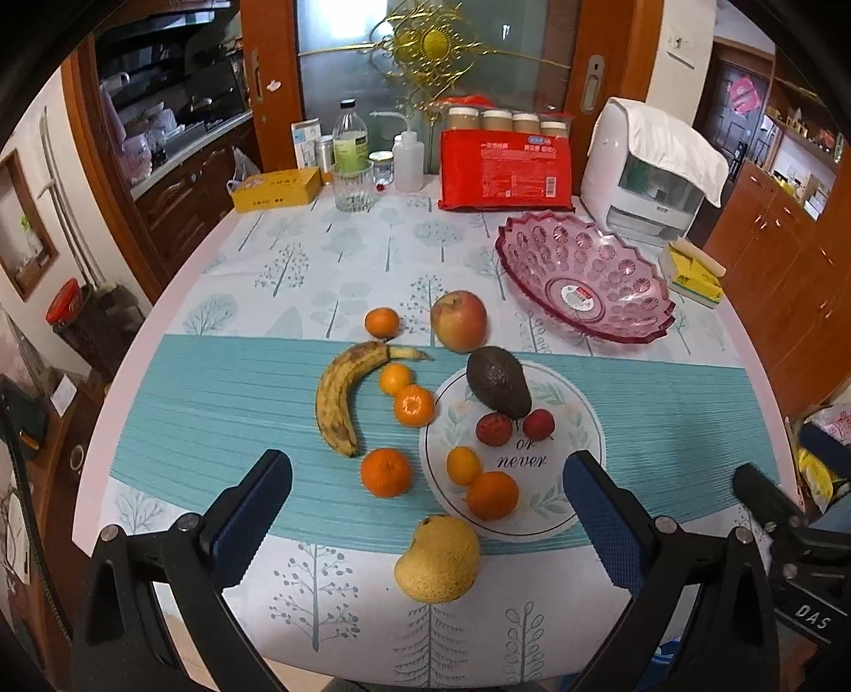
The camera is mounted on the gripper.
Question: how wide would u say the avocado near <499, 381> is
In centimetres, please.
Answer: 5.5 cm.

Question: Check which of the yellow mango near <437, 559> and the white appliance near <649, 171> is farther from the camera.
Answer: The white appliance.

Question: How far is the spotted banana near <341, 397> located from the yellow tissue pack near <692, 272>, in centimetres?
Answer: 63.7 cm.

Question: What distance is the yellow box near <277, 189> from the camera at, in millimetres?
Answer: 556 mm.

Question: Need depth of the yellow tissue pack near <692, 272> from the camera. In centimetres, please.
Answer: 44.7 cm.

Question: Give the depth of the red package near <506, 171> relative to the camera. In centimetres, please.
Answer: 51.7 cm.

